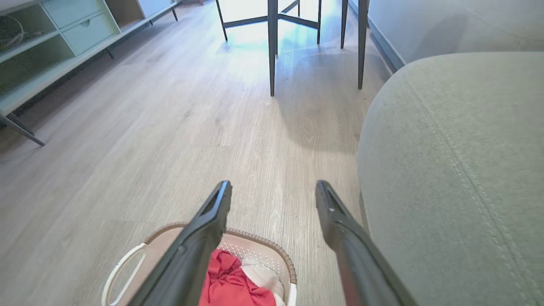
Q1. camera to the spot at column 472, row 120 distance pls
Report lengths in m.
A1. It's roughly 0.228 meters from the lens.

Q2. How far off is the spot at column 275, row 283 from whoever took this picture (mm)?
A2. Its depth is about 387 millimeters.

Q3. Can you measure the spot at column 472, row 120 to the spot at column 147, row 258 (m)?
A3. I get 0.536 meters.

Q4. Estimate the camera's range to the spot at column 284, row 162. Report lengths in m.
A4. 0.675 meters, roughly.

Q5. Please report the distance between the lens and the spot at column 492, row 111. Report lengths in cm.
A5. The depth is 22.3 centimeters.

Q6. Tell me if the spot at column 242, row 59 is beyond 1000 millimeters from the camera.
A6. yep

